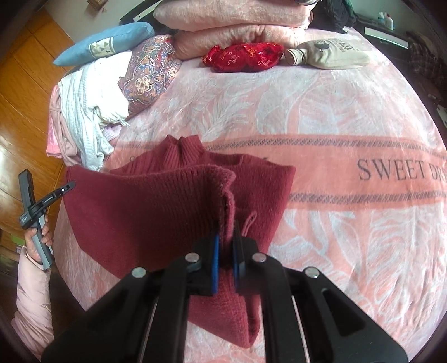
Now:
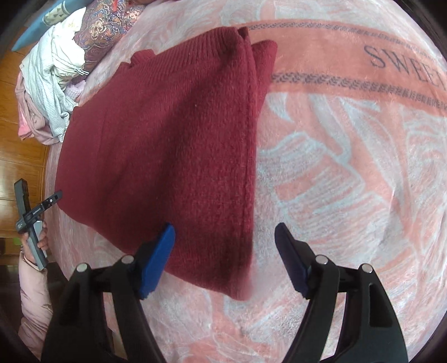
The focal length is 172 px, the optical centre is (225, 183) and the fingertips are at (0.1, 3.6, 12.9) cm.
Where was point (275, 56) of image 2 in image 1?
[292, 179]
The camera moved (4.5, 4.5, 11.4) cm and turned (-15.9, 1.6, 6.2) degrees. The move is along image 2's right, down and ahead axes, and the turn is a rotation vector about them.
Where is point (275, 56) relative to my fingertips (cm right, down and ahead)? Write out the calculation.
In image 1: (292, 179)
Lens distortion: too large to triangulate
Estimated depth ≈ 13.5 cm
Right of the camera ≈ 5.1 cm
Down from the camera ≈ -13.1 cm
From the fingertips = (right, down, depth) − fingertips = (5.1, -13.1, 13.5) − (0.1, 3.6, 12.9) = (5.0, -16.7, 0.6) cm
Between the fingers? no
